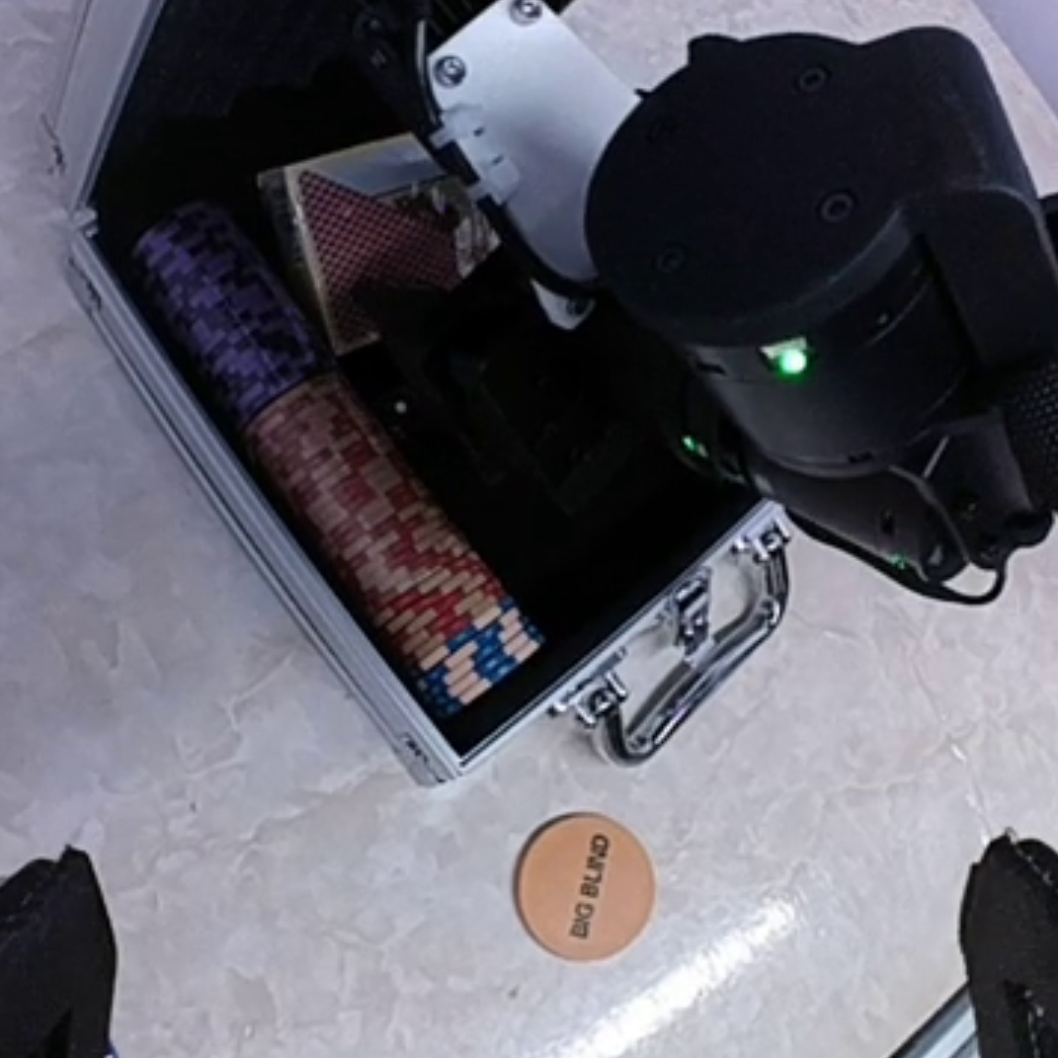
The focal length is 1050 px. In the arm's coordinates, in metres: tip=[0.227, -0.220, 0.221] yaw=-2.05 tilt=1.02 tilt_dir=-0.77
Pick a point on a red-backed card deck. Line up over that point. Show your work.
Red-backed card deck: at (368, 244)
Spot straight below the gripper: (220, 919)
Offset right in the image ≈ 0.021 m
Offset up in the image ≈ 0.204 m
Image right, in the arm's axes = (cos(yaw), sin(yaw)) = (cos(-2.05), sin(-2.05)) = (-0.461, -0.887)
Image up, in the arm's axes = (-sin(yaw), cos(yaw)) = (0.887, -0.461)
Move = offset right · image right + offset up · image up = 0.021 · (-0.461, -0.887) + 0.204 · (0.887, -0.461) = (0.171, -0.113) m
New position = tip + move = (0.227, -0.220) + (0.171, -0.113) = (0.398, -0.333) m
Length of the move = √(0.171² + (-0.113)²) = 0.205 m
Lined up to begin with (within 0.02 m)? 0.205 ≥ 0.02, so no
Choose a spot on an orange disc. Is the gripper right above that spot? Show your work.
Orange disc: at (585, 884)
Spot straight below the gripper: (220, 919)
Offset right in the image ≈ 0.115 m
Offset up in the image ≈ 0.015 m
Image right, in the arm's axes = (cos(yaw), sin(yaw)) = (cos(-2.05), sin(-2.05)) = (-0.461, -0.887)
Image up, in the arm's axes = (-sin(yaw), cos(yaw)) = (0.887, -0.461)
Move = offset right · image right + offset up · image up = 0.115 · (-0.461, -0.887) + 0.015 · (0.887, -0.461) = (-0.040, -0.109) m
New position = tip + move = (0.227, -0.220) + (-0.040, -0.109) = (0.187, -0.329) m
Length of the move = √((-0.040)² + (-0.109)²) = 0.116 m
Lined up (within 0.02 m)? 0.116 ≥ 0.02, so no
